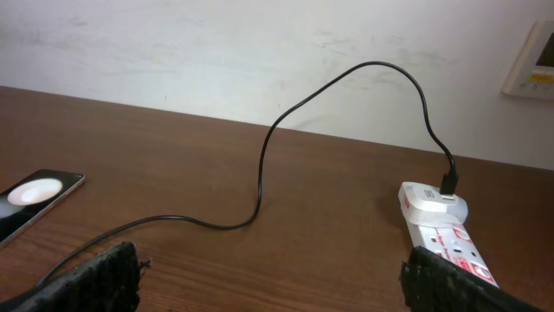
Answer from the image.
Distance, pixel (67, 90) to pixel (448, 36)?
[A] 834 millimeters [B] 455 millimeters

A

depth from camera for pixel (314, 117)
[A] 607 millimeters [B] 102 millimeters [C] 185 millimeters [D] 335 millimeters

A

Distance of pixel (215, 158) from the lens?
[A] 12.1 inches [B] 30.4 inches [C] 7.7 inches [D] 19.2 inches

D

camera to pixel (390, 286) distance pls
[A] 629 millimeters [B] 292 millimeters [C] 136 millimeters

B

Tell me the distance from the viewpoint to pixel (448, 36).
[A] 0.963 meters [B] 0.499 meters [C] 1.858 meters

B

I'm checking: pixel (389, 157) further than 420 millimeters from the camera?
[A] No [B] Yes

B

